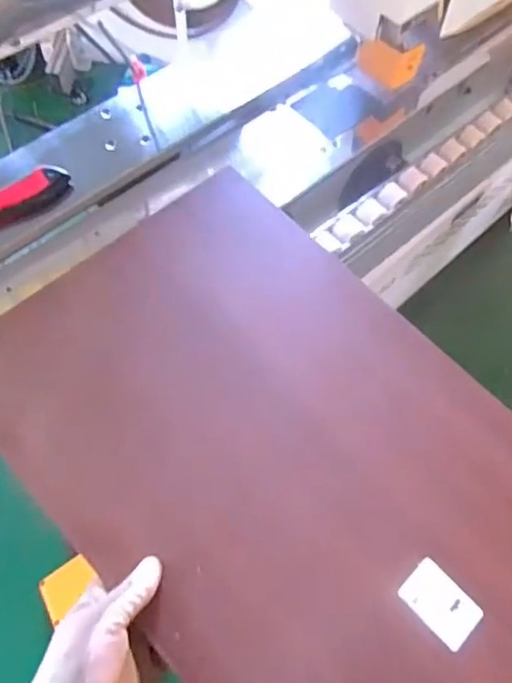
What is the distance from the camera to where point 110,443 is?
1.859ft

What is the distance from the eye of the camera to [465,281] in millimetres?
1760

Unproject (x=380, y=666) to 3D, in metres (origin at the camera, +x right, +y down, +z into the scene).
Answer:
(0.100, 0.257, 0.498)

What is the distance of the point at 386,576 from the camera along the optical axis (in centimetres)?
52.0

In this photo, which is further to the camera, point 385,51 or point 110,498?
point 385,51

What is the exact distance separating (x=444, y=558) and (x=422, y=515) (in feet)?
0.127

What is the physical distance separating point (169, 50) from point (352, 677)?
79.63 inches

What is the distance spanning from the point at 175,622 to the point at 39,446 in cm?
18.9

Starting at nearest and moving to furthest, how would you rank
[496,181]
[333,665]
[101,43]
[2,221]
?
1. [333,665]
2. [2,221]
3. [496,181]
4. [101,43]

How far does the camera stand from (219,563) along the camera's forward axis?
52.2cm

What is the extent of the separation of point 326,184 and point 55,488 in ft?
1.643

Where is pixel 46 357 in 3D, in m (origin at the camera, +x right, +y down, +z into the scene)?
(-0.196, 0.014, 0.590)

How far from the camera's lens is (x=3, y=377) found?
579 millimetres

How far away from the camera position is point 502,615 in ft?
1.691

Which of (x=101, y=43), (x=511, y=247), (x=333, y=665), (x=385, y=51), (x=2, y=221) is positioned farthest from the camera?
(x=101, y=43)

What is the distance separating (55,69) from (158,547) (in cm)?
181.9

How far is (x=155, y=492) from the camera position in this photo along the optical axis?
0.552 meters

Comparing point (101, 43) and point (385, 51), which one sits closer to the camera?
point (385, 51)

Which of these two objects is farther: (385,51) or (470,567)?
(385,51)

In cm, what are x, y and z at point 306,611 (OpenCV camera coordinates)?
(4.2, 21.9, 51.2)

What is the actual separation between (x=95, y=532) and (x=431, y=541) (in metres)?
0.285

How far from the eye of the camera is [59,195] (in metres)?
0.683

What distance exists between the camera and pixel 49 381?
22.90 inches
